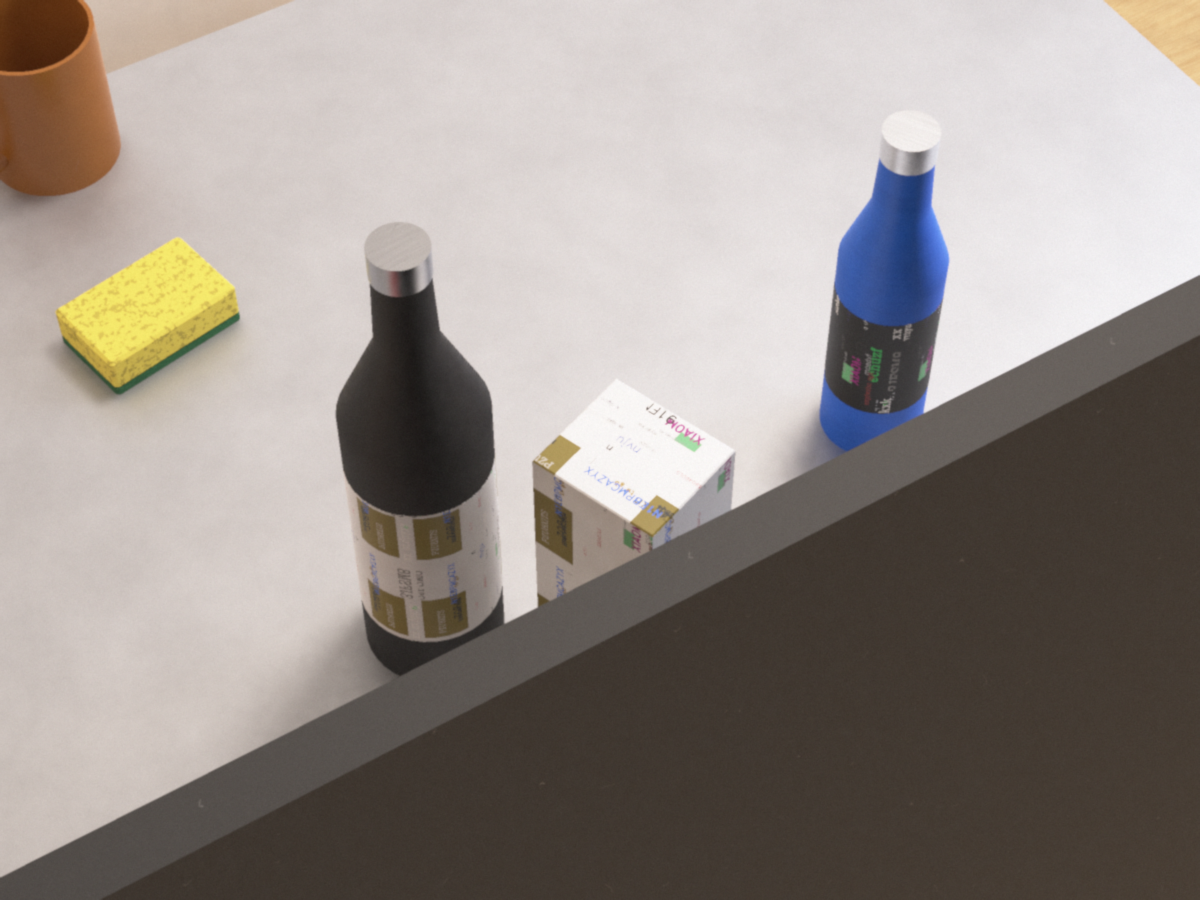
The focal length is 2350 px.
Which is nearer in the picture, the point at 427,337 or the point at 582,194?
the point at 427,337

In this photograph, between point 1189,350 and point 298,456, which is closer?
point 1189,350

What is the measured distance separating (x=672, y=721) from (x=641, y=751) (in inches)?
0.55

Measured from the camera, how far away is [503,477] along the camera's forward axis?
4.419 feet

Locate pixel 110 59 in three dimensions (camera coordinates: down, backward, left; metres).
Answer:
(-0.302, -1.817, 0.379)

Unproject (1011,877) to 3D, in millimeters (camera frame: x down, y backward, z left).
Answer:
(184, -1013, -177)

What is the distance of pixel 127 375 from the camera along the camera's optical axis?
137.7 cm

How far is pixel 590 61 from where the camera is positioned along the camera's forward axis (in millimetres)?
1563

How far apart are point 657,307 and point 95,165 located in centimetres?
37.0

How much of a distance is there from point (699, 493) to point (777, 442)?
0.814 ft

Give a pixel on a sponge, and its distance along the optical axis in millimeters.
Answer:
(148, 315), 1385 millimeters

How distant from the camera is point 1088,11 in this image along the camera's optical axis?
5.226 ft

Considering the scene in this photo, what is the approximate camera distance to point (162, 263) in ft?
4.628

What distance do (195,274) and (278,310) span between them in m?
0.055

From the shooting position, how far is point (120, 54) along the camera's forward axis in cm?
181.9

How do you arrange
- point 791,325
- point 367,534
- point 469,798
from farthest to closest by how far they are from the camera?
1. point 791,325
2. point 367,534
3. point 469,798

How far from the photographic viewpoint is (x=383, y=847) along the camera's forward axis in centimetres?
68.8

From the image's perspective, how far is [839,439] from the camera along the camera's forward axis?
1.355 meters
